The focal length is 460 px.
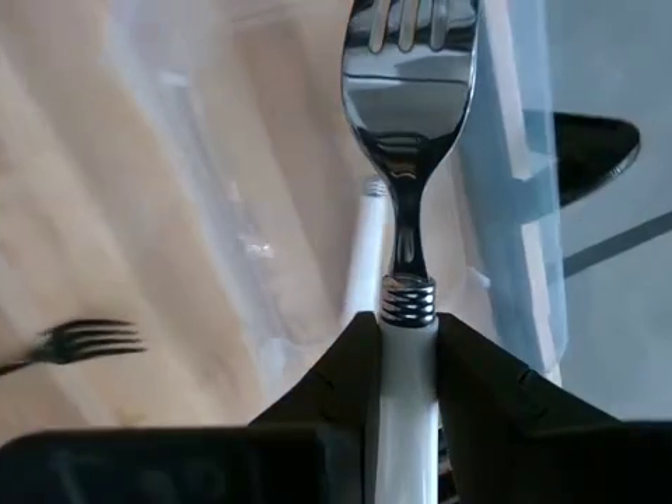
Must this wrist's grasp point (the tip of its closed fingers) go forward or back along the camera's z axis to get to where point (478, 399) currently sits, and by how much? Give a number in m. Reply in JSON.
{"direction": "back", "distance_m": 0.039}

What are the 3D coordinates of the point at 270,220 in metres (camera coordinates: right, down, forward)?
(-0.033, -0.016, 0.237)

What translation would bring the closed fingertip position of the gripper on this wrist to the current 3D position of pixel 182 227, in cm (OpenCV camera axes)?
(-9.3, -3.1, 12.1)

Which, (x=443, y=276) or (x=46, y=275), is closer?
(x=46, y=275)

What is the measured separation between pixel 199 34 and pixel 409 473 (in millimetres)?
194

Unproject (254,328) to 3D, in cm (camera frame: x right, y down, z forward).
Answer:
(-4.5, 4.2, 25.6)

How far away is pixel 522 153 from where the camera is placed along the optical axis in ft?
0.680

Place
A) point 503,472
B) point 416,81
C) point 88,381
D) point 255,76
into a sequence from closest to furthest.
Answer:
point 503,472 → point 416,81 → point 255,76 → point 88,381

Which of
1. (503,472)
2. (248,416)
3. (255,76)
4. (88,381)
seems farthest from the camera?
(248,416)

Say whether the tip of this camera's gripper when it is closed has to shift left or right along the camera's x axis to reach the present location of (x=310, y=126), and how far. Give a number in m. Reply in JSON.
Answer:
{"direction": "left", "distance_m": 0.031}

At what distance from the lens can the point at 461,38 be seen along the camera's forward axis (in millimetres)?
83

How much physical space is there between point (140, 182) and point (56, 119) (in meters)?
0.041

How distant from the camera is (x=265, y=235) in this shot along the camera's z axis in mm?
239

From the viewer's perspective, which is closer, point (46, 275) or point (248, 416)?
point (46, 275)

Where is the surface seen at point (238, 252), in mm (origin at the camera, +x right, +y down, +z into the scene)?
(-50, 0, 239)

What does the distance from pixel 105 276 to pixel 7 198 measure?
0.052 meters

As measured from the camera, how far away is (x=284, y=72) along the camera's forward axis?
21.5cm

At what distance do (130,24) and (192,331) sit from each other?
0.148 m

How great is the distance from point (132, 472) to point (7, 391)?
9.94 inches

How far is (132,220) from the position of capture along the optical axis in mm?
223

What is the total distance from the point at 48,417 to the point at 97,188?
126mm

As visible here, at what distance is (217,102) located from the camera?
213mm

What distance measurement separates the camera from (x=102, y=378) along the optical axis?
0.245m

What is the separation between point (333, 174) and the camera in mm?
236

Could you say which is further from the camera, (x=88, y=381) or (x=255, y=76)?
(x=88, y=381)

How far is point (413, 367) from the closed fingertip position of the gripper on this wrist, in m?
0.020

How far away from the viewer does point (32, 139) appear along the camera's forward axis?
20.3 centimetres
